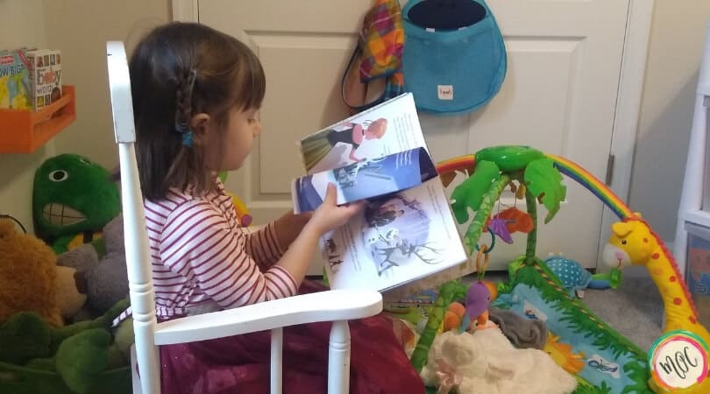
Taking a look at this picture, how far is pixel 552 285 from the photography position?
169 cm

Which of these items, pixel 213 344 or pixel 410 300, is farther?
pixel 410 300

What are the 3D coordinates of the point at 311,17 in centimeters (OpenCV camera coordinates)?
(-11, -47, 180)

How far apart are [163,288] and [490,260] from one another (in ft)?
4.34

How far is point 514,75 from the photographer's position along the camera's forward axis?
1.91 m

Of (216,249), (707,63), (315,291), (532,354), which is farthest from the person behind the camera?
(707,63)

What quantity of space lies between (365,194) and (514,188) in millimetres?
539

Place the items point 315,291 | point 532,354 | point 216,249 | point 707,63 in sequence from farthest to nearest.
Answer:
point 707,63
point 532,354
point 315,291
point 216,249

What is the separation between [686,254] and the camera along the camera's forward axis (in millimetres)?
1758

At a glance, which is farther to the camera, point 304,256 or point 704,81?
point 704,81

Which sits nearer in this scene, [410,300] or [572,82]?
[410,300]

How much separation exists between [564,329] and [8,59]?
1.28 m

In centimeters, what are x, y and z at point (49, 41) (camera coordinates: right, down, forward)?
(-78, -40, 174)

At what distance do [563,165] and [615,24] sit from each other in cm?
71

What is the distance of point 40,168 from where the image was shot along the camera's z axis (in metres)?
1.58

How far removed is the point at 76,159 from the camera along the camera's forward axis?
158cm

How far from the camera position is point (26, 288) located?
1161mm

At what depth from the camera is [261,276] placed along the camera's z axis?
2.96ft

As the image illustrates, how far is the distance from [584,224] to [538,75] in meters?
0.48

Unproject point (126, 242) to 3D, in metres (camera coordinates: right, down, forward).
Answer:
(-0.23, 0.05, 0.69)

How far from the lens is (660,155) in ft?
6.59

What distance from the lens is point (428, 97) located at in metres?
1.84

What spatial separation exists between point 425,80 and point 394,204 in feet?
3.17
